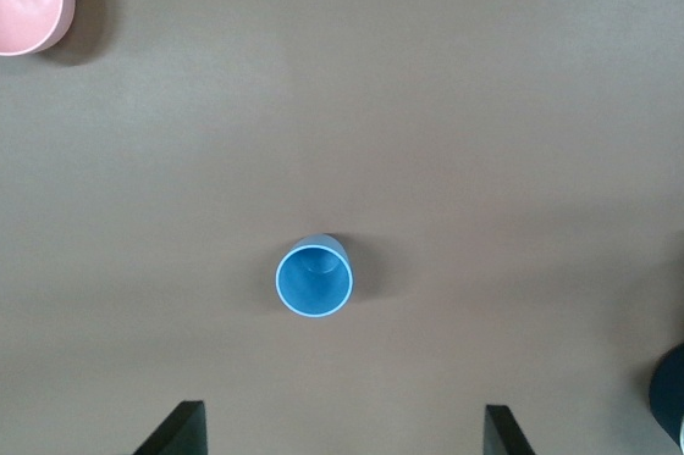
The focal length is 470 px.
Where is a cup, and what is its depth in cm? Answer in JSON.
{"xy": [313, 281], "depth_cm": 57.1}
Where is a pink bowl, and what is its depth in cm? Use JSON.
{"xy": [31, 3], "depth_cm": 51.7}
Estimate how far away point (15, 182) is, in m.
0.57
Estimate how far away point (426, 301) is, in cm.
61.0
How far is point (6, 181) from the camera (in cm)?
57.1
